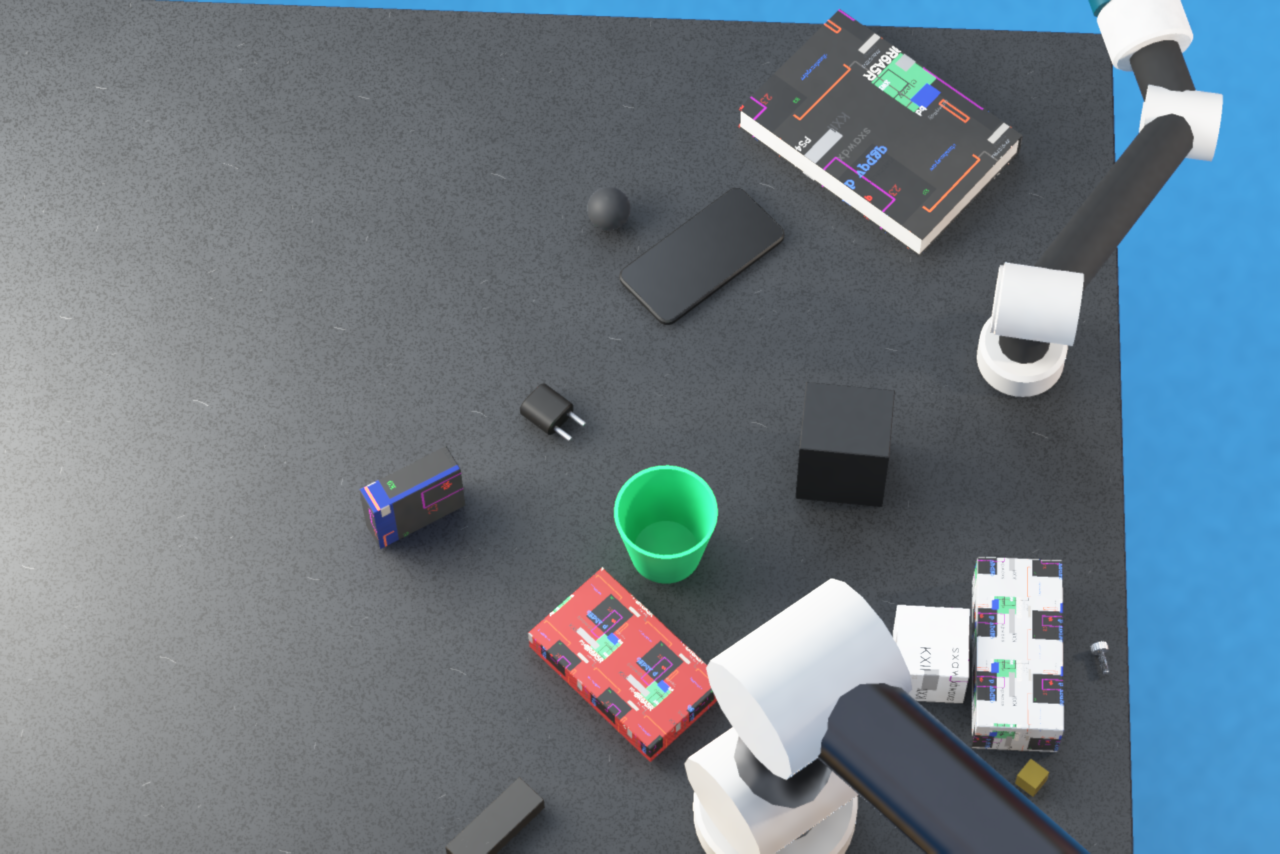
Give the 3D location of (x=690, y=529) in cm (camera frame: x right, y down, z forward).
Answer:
(4.4, 8.9, 272.3)

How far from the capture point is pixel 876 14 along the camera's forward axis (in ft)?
12.462

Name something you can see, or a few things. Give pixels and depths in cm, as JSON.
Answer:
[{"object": "cup", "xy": [665, 521], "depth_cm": 272.9}, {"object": "cube", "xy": [1032, 777], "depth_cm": 260.1}]

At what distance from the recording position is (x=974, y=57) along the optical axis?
116.37 inches

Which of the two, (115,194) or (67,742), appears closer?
(67,742)

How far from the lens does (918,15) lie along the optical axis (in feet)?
12.458

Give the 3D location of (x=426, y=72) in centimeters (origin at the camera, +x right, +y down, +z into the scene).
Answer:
(-20.2, -33.5, 295.3)

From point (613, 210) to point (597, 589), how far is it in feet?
1.231

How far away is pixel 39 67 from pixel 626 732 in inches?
34.70

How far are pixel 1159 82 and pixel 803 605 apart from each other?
0.694 metres

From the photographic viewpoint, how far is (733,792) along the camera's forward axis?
2466 mm

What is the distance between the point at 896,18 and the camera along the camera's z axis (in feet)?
12.452

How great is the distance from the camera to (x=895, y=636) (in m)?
2.644

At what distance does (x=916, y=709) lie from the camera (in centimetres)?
226.4

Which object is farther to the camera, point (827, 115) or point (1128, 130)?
point (1128, 130)

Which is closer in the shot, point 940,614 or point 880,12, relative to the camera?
point 940,614

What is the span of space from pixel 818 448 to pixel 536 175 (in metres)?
0.428

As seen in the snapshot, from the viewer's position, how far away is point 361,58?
2.961 meters
